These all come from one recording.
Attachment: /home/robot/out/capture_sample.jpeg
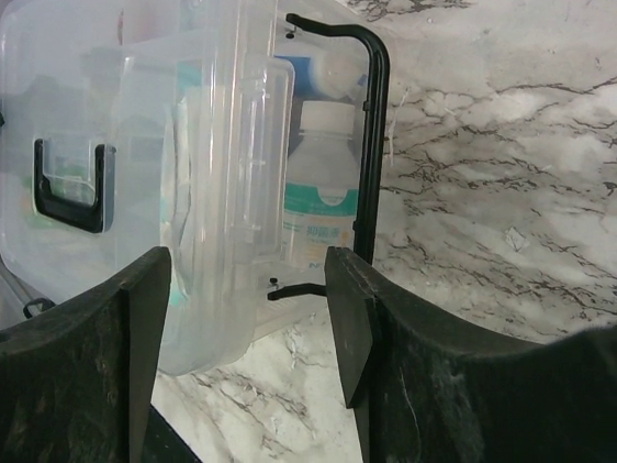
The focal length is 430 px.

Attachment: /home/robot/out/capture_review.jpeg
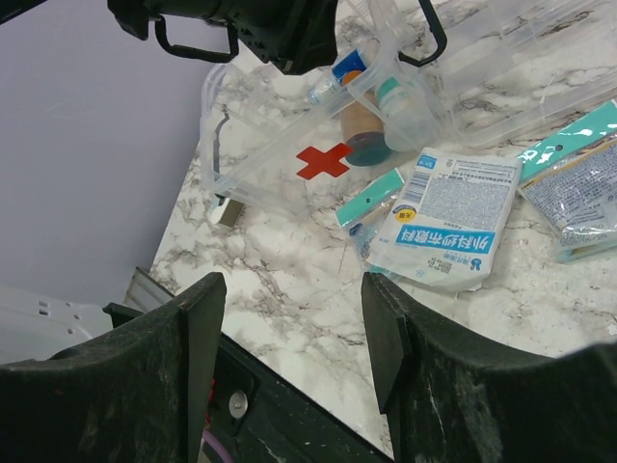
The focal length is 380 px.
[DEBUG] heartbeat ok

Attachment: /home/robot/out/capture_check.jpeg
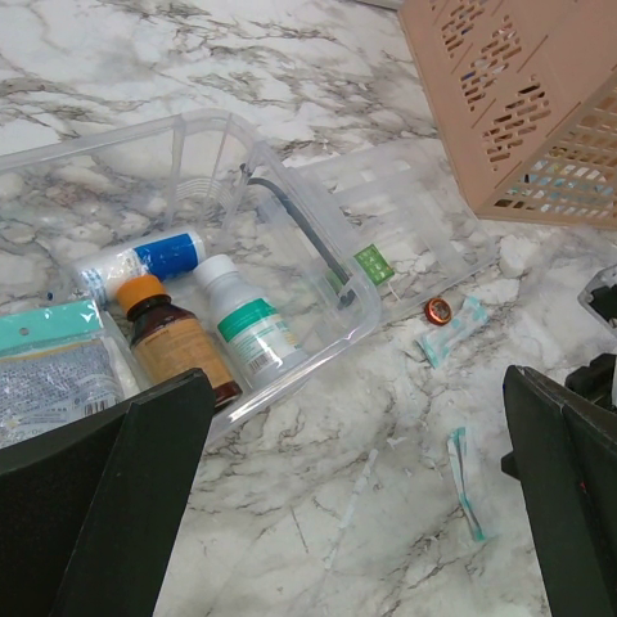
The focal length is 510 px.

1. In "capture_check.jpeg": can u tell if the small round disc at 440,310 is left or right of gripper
right
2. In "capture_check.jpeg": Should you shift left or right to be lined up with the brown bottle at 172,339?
left
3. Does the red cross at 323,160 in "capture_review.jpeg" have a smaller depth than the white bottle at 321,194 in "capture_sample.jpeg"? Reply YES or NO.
NO.
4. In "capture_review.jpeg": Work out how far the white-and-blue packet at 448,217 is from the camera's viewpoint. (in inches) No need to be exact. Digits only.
12
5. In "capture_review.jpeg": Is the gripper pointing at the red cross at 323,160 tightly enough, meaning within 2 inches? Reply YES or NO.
NO.
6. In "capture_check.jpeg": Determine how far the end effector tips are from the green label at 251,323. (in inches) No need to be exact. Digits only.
8
